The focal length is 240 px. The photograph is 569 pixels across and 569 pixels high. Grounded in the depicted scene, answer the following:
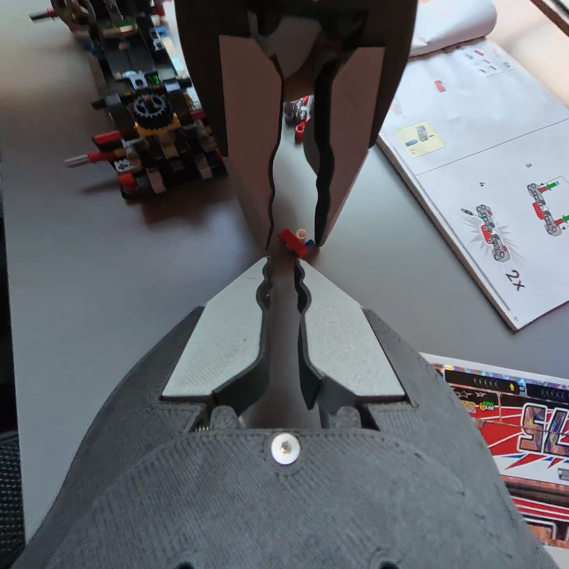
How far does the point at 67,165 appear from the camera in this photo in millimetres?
161

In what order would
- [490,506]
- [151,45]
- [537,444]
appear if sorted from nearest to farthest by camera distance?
[490,506], [537,444], [151,45]

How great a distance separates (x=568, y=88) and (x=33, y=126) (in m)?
0.50

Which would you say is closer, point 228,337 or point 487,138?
point 228,337

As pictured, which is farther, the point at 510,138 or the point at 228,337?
the point at 510,138

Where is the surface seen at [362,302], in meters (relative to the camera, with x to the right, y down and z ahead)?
(0.053, 0.012, 0.162)

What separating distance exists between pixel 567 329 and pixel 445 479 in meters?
0.20

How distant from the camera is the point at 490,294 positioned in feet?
0.55

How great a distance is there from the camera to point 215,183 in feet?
0.60

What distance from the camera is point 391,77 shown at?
4.34 inches

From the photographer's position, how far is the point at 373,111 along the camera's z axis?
0.385ft

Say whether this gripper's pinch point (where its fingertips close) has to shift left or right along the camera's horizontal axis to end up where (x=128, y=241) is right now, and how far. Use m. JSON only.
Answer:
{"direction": "left", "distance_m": 0.107}

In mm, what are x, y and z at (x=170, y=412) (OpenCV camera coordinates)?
(-29, 32, 60)

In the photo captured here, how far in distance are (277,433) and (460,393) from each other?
15.1 centimetres

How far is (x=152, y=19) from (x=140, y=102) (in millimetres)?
193

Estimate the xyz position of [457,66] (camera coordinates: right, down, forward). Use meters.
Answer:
(0.172, -0.217, 0.238)

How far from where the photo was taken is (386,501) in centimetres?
4.3

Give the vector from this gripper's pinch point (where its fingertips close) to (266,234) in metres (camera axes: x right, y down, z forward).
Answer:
(-0.010, -0.016, -0.009)

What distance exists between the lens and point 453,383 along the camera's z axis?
0.15 m

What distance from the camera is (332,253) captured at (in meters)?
0.17

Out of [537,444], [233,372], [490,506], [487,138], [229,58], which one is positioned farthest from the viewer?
[487,138]

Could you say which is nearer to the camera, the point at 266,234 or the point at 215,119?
the point at 215,119

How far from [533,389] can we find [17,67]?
1.527 feet

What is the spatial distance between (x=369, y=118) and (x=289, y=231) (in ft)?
0.26

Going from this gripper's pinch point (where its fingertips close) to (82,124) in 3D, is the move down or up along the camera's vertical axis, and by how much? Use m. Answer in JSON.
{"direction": "up", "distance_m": 0.114}

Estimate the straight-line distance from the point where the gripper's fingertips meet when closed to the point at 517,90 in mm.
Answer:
298

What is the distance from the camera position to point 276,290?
0.16 metres
